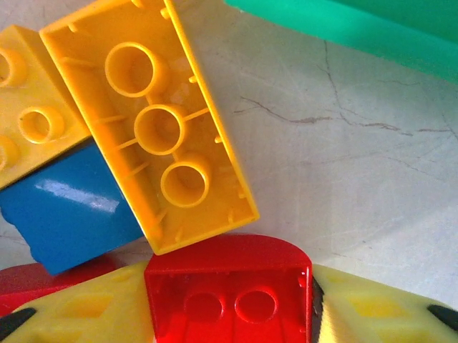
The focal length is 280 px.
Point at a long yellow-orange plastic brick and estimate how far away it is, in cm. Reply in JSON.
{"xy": [122, 53], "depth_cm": 6.8}
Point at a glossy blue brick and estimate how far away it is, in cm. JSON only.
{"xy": [69, 209], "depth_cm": 8.5}
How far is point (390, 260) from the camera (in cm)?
10.3
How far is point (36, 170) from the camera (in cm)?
8.3
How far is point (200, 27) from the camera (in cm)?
8.5
